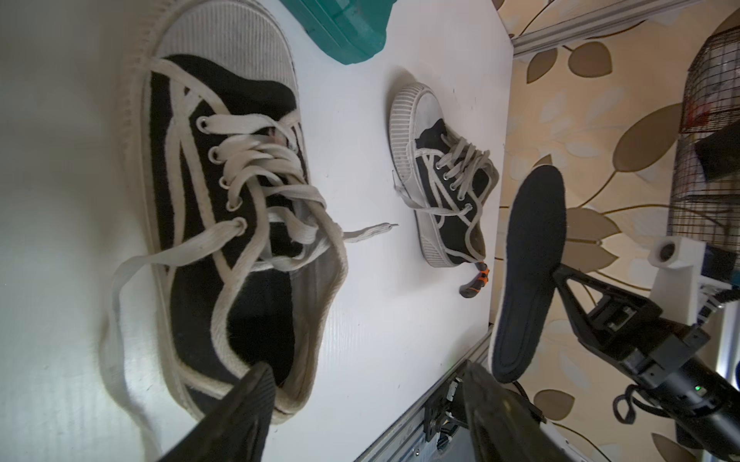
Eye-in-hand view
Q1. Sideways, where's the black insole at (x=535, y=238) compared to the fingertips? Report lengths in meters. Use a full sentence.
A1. The off-center distance of the black insole at (x=535, y=238) from the gripper centerline is 0.182 m right.

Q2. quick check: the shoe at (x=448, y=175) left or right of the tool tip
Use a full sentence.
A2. Relative to my fingers, the shoe at (x=448, y=175) is on my right.

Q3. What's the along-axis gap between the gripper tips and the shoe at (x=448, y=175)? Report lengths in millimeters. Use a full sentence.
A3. Depth-wise, along the approach, the shoe at (x=448, y=175) lies in front of the fingers by 237 mm.

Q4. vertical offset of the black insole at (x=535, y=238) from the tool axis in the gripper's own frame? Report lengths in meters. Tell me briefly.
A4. The gripper should go 0.046 m down.

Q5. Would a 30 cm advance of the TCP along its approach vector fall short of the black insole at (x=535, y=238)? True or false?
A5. False

